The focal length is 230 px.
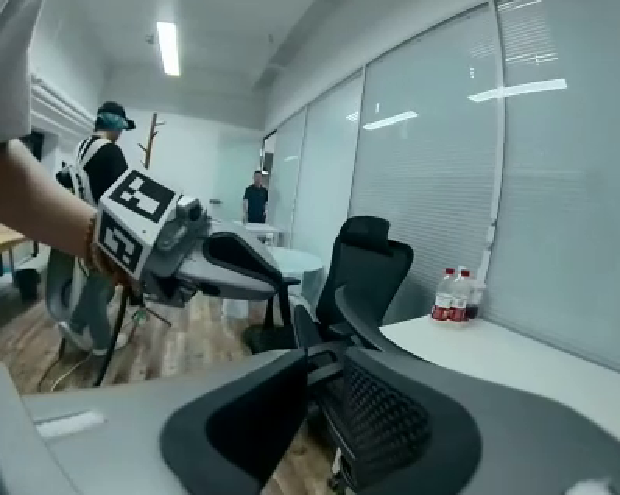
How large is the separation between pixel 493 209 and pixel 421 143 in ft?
2.096

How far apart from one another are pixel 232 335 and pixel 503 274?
2.176 metres

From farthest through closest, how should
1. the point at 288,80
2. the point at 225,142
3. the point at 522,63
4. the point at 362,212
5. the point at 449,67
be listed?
the point at 225,142 → the point at 288,80 → the point at 362,212 → the point at 449,67 → the point at 522,63

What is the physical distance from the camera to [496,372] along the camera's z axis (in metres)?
0.543

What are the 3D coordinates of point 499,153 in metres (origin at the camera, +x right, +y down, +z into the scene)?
(0.909, -0.457, 0.884)

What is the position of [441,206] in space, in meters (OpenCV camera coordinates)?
(0.748, -0.235, 1.210)

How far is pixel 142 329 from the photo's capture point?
193.6 cm

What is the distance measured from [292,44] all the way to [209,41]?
1.336 m

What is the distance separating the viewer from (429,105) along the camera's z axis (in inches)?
48.68

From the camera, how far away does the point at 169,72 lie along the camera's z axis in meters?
2.853

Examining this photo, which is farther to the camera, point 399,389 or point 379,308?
point 379,308

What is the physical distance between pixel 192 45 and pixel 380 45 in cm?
333.6

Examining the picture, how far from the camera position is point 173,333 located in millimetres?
1991

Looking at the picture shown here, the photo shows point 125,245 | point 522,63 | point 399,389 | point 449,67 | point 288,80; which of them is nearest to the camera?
point 399,389

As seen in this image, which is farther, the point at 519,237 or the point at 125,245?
the point at 519,237

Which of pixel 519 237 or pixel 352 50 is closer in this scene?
pixel 519 237

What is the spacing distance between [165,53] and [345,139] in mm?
2754

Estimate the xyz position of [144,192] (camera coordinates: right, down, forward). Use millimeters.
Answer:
(-166, -53, 210)

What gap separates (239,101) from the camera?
4283 millimetres

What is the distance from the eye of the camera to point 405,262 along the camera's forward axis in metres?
1.139

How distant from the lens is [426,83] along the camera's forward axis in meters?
1.241

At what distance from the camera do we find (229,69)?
12.293 feet

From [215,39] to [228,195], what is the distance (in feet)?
9.279
